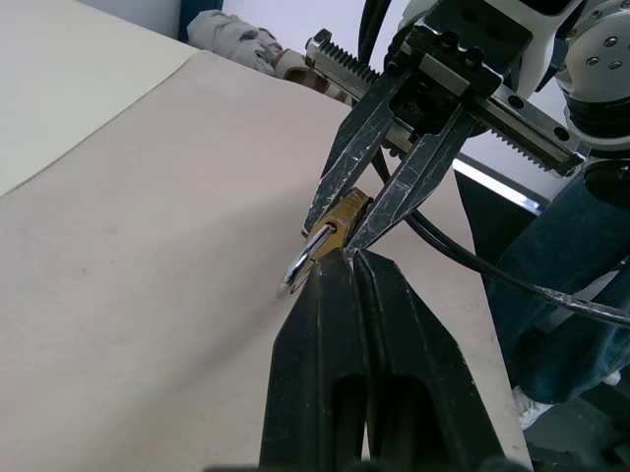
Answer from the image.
**What is the distance between the camera and the point at 187,329? Round it.**
22 centimetres.

**Please give distance of the point at 180,346 from the point at 187,329. Round it.**
1 centimetre.

**How far from the camera would you say the point at 352,196 is? Round it.**
13 centimetres.

**How far back from the lens is the point at 440,28? Round it.**
13 centimetres.

**Distance of the point at 352,196 relative to the point at 476,80? Round it.**
6 centimetres.

**Tell me which of the point at 180,346 and the point at 421,74 is more distant from the lens.**
The point at 180,346.

